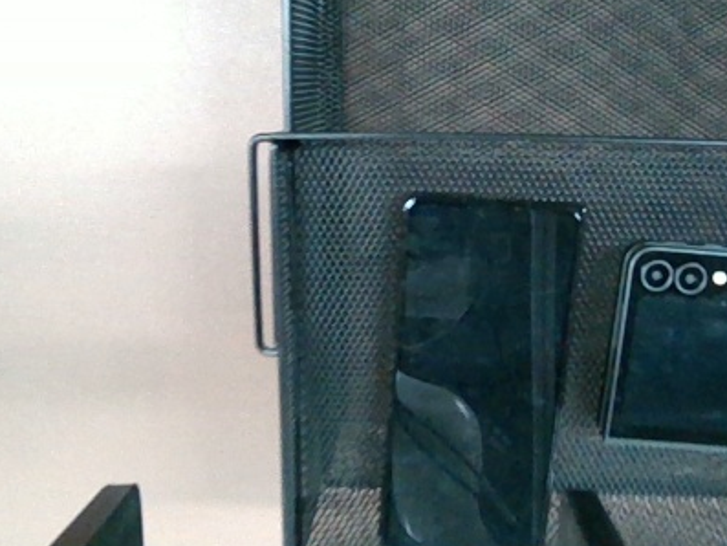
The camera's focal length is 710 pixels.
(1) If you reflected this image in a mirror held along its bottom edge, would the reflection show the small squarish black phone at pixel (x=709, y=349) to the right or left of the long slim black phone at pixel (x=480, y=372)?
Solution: Right.
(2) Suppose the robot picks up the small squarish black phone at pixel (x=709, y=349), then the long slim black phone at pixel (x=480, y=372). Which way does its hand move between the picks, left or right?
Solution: Left.
